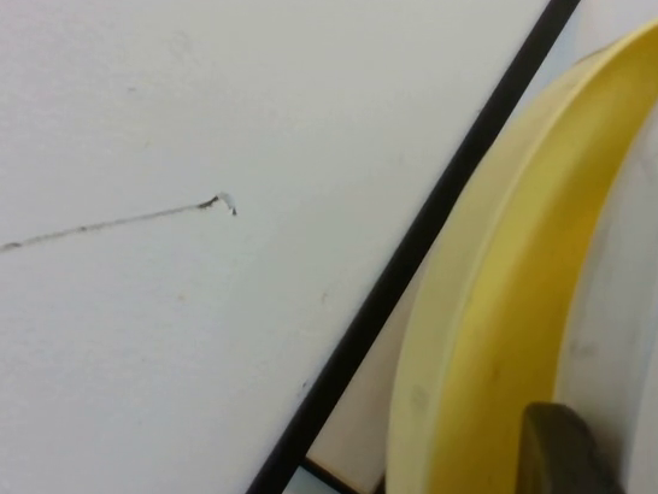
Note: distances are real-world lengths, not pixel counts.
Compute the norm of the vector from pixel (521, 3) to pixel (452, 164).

6.8 centimetres.

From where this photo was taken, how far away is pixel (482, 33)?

26.6 centimetres.

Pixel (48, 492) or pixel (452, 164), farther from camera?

Pixel (452, 164).

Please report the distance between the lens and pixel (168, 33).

19.2 centimetres.

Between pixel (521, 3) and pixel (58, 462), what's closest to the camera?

Pixel (58, 462).

